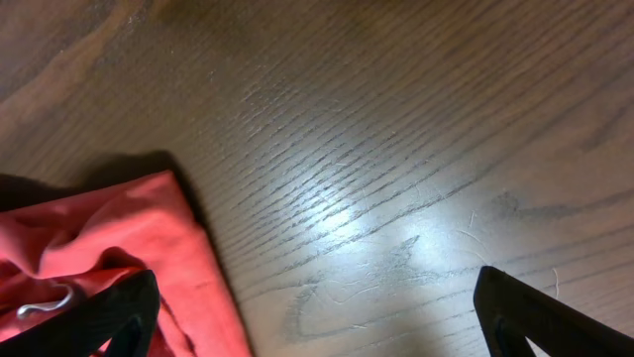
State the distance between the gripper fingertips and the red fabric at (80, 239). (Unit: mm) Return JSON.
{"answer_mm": 165}

